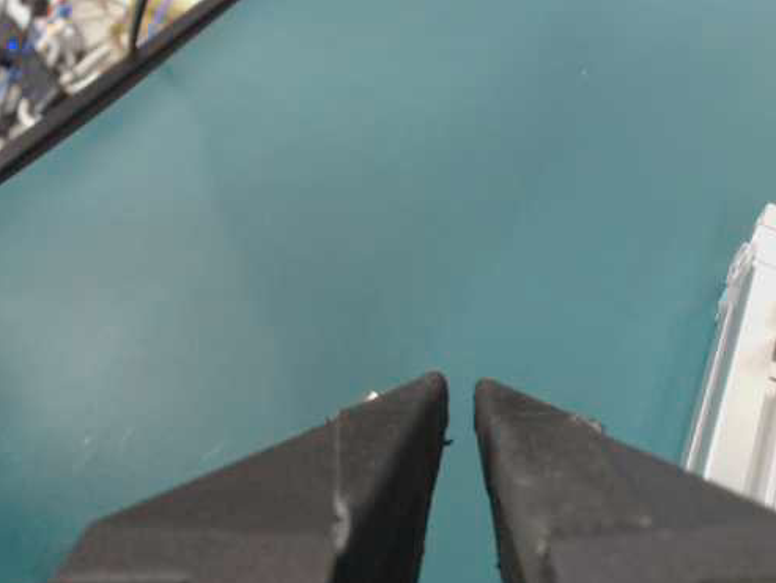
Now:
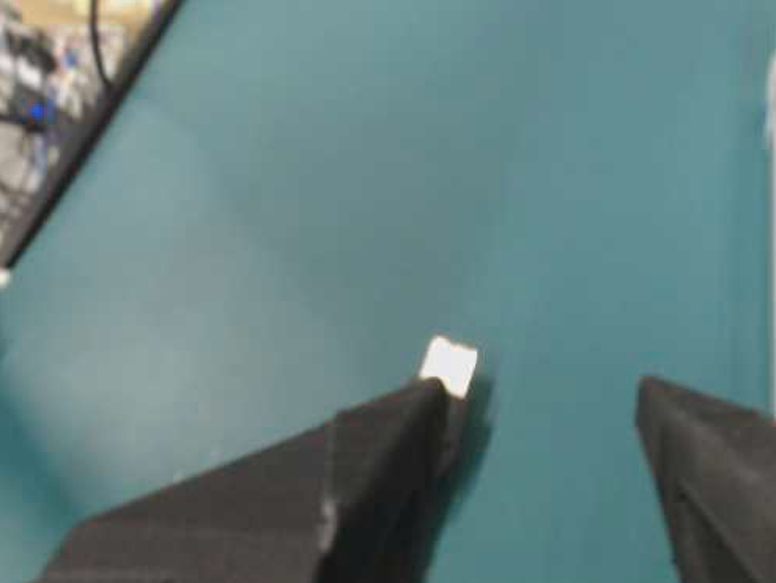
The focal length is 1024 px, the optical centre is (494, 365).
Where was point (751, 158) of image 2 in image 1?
[700, 328]
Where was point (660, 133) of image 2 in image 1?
[627, 279]
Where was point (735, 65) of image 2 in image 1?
[708, 242]
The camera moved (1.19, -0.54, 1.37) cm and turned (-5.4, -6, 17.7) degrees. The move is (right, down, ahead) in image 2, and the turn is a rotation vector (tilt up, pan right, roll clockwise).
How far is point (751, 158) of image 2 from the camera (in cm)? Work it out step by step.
Match in image 1: (700, 328)
Lens distortion: small
With the camera's turn undone = (700, 328) rotated by (5.4, 6, -17.7) degrees = (778, 150)
Parallax in x = 778 - 751 = 27 px
Pixels from centre = 778 - 494 = 284 px
Depth = (focal length × move right - pixels from centre × move ahead) / parallax = (1024 × 1.19 - 284 × 1.37) / 27 = (1218.56 - 389.08) / 27 = 829.48 / 27 = 30.7 cm
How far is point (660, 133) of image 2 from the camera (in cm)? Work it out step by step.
Match in image 1: (627, 279)
Lens distortion: small
With the camera's turn undone = (627, 279) rotated by (5.4, 6, -17.7) degrees = (690, 125)
Parallax in x = 690 - 660 = 30 px
Pixels from centre = 690 - 494 = 196 px
Depth = (focal length × move right - pixels from centre × move ahead) / parallax = (1024 × 1.19 - 196 × 1.37) / 30 = (1218.56 - 268.52) / 30 = 950.04 / 30 = 31.7 cm
